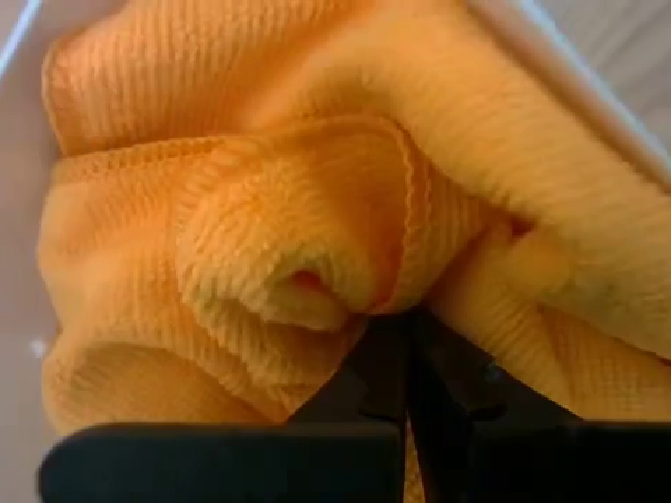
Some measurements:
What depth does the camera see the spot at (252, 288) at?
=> Roughly 8.8 centimetres from the viewpoint.
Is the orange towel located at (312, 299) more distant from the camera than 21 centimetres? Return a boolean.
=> False
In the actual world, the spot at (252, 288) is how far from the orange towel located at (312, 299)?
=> My estimate is 1.3 centimetres.
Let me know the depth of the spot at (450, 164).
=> 9.0 centimetres, roughly.
